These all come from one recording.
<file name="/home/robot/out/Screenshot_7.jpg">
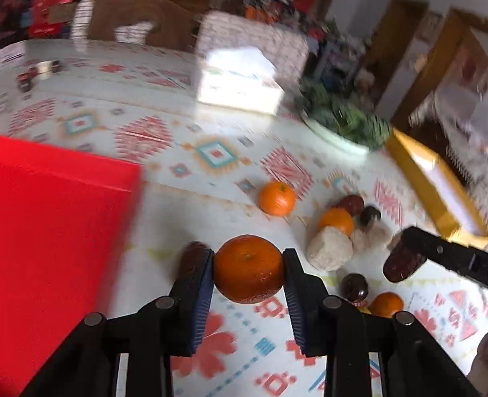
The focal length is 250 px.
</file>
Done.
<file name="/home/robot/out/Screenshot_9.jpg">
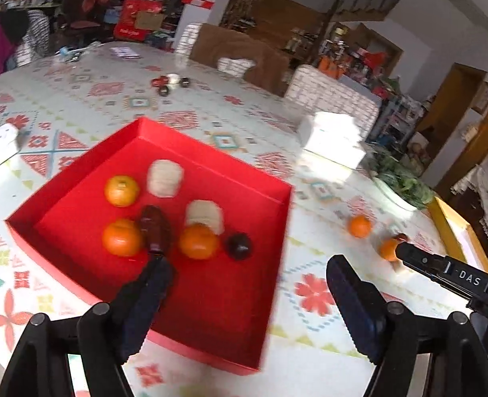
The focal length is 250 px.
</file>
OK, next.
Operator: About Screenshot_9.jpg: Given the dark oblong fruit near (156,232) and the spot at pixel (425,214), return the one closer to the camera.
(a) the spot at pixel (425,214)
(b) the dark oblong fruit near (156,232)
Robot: (b) the dark oblong fruit near (156,232)
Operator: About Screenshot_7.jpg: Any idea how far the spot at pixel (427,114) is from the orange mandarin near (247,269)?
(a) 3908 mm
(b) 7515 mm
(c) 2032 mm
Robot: (c) 2032 mm
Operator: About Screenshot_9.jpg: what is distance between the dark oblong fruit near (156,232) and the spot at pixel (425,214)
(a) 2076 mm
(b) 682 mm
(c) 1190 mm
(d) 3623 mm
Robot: (b) 682 mm
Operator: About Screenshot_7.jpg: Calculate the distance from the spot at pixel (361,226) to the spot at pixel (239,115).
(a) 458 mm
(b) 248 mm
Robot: (b) 248 mm
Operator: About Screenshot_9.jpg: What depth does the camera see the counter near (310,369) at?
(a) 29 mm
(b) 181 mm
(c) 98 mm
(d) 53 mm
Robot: (b) 181 mm
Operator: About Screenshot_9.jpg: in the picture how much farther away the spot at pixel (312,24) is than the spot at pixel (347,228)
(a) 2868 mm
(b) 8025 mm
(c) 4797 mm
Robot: (a) 2868 mm
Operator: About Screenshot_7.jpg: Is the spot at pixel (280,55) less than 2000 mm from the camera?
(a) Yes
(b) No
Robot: (a) Yes
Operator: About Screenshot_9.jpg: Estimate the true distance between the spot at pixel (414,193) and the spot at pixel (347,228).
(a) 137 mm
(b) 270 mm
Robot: (b) 270 mm
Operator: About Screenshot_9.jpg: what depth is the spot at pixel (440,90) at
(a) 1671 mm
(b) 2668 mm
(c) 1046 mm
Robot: (b) 2668 mm
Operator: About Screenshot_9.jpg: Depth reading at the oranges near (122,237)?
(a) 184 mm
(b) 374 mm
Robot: (a) 184 mm
